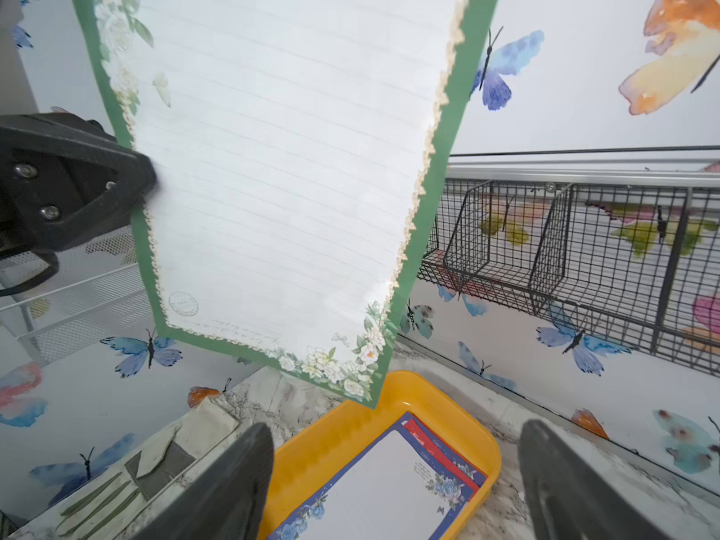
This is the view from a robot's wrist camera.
**Does the spot at column 265, row 53 fall at a range of less than 9 centimetres from the camera? (Y/N)**
N

**The spot at column 422, row 353: how much farther than the spot at column 276, row 221? Answer in cm. No need to be exact.**
53 centimetres

**Depth reading at the spot at column 454, row 96? Answer in cm. No need to be exact.**
12 centimetres

**Identify the one closer to the camera: the spot at column 513, row 185 or the spot at column 184, row 470.**
The spot at column 513, row 185

**At what distance from the camera does the spot at column 507, row 466 appear? Answer in cm. No need to be exact.**
46 centimetres

